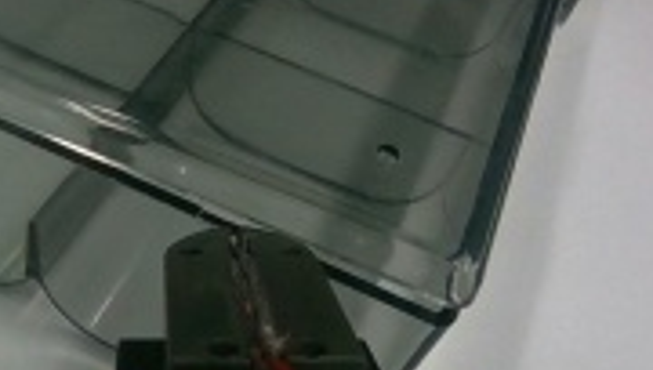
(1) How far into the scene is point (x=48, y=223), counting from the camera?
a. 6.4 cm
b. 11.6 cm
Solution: b. 11.6 cm
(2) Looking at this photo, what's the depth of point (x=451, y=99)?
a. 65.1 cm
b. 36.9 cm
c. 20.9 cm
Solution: c. 20.9 cm
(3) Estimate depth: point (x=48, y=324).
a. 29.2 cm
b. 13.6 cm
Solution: b. 13.6 cm
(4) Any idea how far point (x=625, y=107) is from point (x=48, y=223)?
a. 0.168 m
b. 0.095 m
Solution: a. 0.168 m
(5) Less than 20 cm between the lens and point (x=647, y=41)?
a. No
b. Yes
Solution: a. No
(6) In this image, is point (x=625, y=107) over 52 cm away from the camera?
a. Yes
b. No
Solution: b. No
